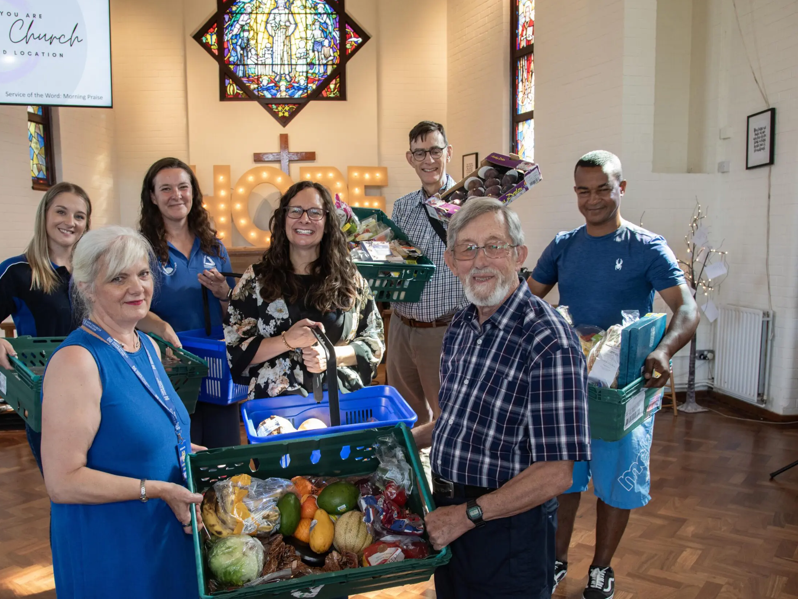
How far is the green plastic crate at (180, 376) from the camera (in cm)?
203.1
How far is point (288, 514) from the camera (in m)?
1.410
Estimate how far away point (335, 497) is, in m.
1.444
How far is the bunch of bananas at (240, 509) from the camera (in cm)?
139.9
